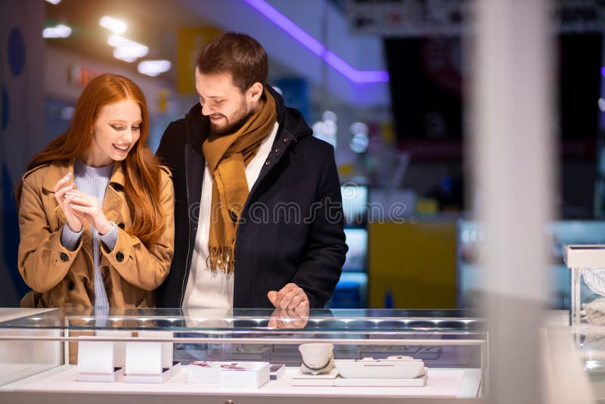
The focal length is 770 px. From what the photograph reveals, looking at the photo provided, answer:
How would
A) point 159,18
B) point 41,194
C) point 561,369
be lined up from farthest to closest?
point 159,18 → point 41,194 → point 561,369

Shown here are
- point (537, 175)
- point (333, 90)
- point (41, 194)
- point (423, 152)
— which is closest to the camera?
point (537, 175)

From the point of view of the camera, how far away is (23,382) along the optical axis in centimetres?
189

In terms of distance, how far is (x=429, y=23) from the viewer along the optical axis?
745 cm

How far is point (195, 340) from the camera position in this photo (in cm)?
181

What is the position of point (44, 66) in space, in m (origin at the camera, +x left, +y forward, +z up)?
(1.96, 5.84, 1.04)

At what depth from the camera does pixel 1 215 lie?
531 centimetres

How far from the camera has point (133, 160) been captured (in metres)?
2.53

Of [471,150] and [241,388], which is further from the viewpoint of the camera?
[241,388]

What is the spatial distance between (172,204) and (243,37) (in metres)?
0.62

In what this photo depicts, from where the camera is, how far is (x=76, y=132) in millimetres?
2520

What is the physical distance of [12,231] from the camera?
17.6ft

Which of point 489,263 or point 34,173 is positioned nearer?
point 489,263

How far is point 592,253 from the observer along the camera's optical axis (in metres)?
2.01

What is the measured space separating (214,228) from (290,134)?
426 mm

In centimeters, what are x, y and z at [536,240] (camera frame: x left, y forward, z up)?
(-34, 110, -6)

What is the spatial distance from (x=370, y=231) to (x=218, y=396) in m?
4.93

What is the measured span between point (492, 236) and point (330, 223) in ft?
5.03

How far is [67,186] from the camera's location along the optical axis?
223cm

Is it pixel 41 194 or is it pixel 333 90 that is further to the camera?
pixel 333 90

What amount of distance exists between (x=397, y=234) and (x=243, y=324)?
486 cm

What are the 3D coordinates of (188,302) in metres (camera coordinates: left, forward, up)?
(0.37, 2.50, -0.33)

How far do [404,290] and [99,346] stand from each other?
494 centimetres
